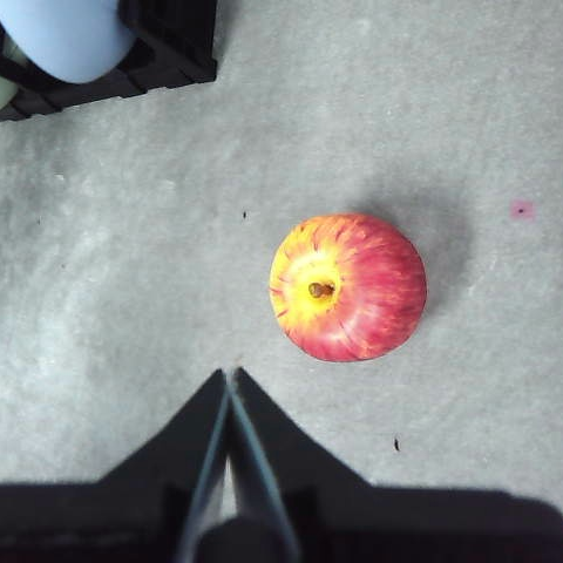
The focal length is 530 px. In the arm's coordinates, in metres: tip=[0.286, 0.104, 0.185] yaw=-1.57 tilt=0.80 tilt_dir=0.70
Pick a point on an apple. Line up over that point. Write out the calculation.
Apple: at (348, 287)
Where the gripper would land: (414, 390)
Error right in the image ~ -0.007 m
Error up in the image ~ 0.044 m
Image right, in the arm's axes = (cos(yaw), sin(yaw)) = (cos(-1.57), sin(-1.57)) = (0.001, -1.000)
Image up, in the arm's axes = (-sin(yaw), cos(yaw)) = (1.000, 0.001)
Move = error right * image right + error up * image up = -0.007 * (0.001, -1.000) + 0.044 * (1.000, 0.001) = (0.044, 0.007) m
Target = tip + move = (0.286, 0.104) + (0.044, 0.007) = (0.330, 0.111) m
Distance to move = sqrt(0.044**2 + 0.007**2) = 0.045 m
Lined up before the move (within 0.02 m)? 0.045 >= 0.02, so no
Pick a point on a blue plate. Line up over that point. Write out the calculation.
Blue plate: at (65, 35)
Where the gripper would land: (414, 390)
Error right in the image ~ -0.141 m
Error up in the image ~ 0.187 m
Image right, in the arm's axes = (cos(yaw), sin(yaw)) = (cos(-1.57), sin(-1.57)) = (0.001, -1.000)
Image up, in the arm's axes = (-sin(yaw), cos(yaw)) = (1.000, 0.001)
Move = error right * image right + error up * image up = -0.141 * (0.001, -1.000) + 0.187 * (1.000, 0.001) = (0.187, 0.141) m
Target = tip + move = (0.286, 0.104) + (0.187, 0.141) = (0.473, 0.245) m
Distance to move = sqrt(0.187**2 + 0.141**2) = 0.234 m
Lined up before the move (within 0.02 m)? 0.234 >= 0.02, so no
